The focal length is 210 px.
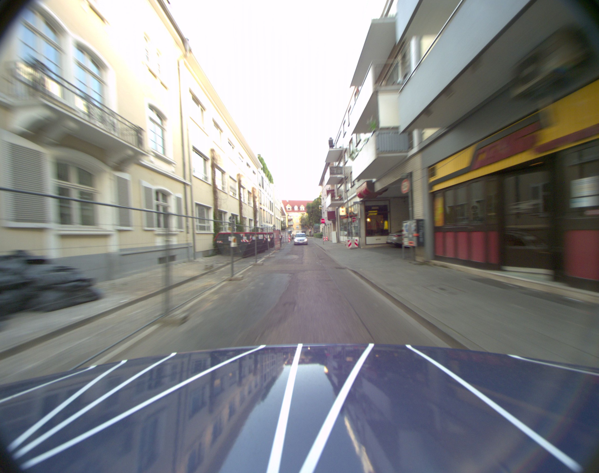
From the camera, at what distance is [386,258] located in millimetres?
11330

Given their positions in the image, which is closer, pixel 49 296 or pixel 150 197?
pixel 49 296

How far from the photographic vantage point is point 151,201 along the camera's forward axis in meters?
9.75

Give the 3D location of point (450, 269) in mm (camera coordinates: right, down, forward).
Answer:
(4770, 980, 6685)

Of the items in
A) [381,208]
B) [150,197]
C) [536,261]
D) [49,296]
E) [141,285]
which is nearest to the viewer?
[49,296]

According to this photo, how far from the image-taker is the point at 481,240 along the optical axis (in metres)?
5.63

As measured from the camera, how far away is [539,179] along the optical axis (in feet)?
15.6

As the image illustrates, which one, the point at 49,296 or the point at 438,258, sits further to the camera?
the point at 438,258

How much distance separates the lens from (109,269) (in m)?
7.51

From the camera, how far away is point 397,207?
54.8 ft

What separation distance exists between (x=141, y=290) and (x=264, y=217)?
114ft

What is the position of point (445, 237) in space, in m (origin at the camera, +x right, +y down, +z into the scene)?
(4.84, -0.04, 7.02)

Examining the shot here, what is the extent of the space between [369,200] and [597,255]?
13.5 meters

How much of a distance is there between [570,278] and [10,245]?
39.1 feet

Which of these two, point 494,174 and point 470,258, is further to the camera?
point 470,258

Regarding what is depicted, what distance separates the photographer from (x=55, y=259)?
19.4 ft

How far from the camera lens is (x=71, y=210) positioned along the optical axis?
666cm

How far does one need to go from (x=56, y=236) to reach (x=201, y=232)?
960 cm

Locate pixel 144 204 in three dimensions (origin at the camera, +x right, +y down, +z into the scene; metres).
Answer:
(-6.94, -1.54, 9.33)

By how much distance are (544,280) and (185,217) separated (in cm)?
1499

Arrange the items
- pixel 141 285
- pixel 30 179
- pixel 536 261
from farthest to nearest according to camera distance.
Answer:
pixel 141 285 → pixel 30 179 → pixel 536 261

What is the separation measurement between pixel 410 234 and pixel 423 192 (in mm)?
1639

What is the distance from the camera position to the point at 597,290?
11.3 ft
